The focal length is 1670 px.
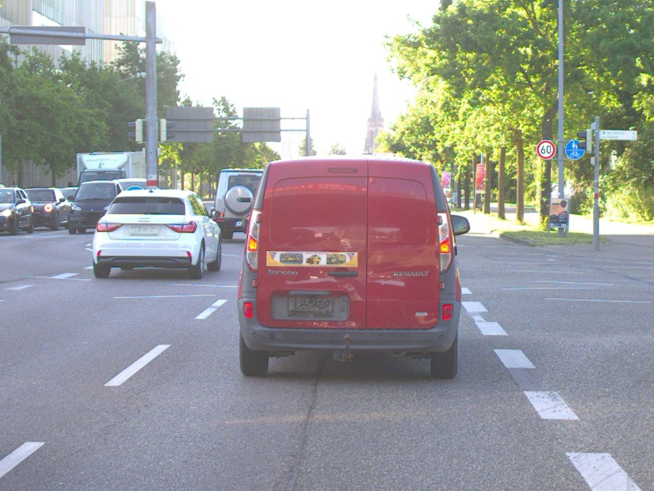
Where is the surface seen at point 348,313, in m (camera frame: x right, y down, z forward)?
(0.16, 0.50, 12.43)

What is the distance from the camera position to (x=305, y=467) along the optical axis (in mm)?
9067

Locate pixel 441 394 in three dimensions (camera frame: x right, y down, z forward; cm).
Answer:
(84, 108, 1216)

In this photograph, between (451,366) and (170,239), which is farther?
(170,239)

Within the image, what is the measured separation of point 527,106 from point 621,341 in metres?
46.3

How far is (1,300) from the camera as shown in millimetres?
20252

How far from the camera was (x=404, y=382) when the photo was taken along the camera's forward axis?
1287 centimetres

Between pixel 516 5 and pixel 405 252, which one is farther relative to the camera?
pixel 516 5

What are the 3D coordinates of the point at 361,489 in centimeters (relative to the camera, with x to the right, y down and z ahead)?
(18, 122, 846)

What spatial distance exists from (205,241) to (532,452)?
16473 mm

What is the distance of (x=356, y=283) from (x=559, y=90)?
4407 centimetres

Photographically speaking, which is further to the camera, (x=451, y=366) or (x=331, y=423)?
(x=451, y=366)

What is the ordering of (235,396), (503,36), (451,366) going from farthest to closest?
(503,36), (451,366), (235,396)

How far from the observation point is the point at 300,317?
41.0 feet

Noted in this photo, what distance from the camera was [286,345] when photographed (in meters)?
12.4

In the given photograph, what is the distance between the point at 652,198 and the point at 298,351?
193ft

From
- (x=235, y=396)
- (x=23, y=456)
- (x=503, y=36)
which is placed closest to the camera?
(x=23, y=456)

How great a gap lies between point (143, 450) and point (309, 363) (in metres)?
4.67

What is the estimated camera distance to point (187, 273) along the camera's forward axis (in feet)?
87.6

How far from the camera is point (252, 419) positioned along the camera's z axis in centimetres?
1082

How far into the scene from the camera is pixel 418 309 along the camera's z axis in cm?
1242

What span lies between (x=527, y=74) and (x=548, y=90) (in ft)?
18.3

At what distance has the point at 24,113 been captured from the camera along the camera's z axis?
78751 millimetres
